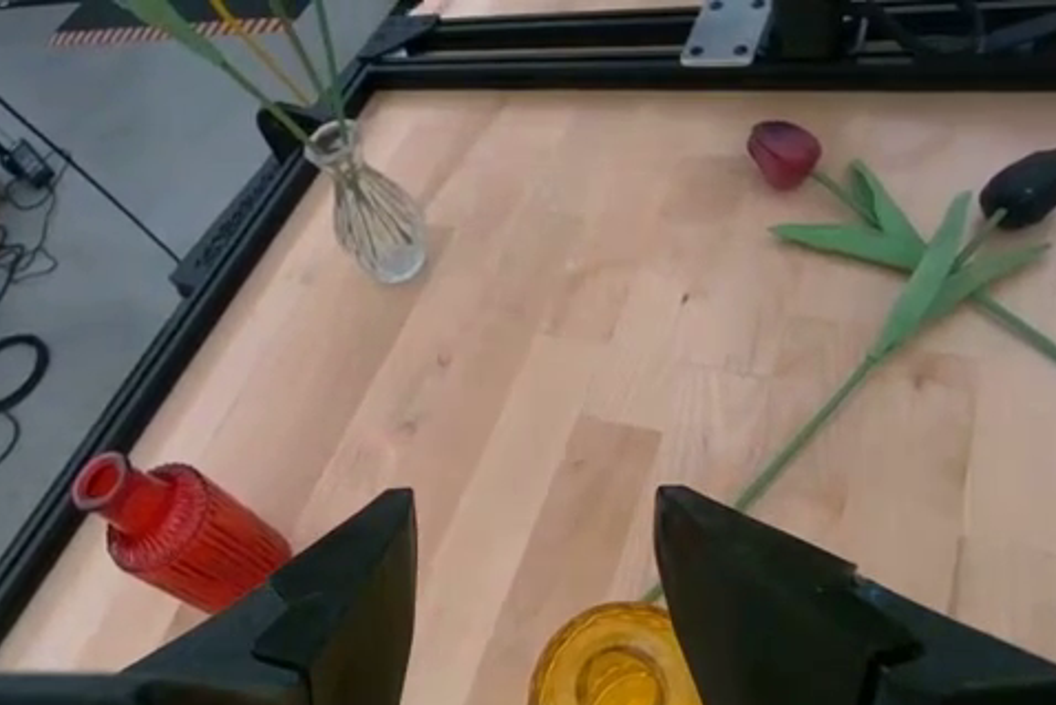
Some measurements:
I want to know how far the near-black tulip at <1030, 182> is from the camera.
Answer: roughly 36.7 centimeters
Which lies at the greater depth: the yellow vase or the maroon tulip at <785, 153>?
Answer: the maroon tulip
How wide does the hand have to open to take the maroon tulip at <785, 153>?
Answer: roughly 4.5 centimeters
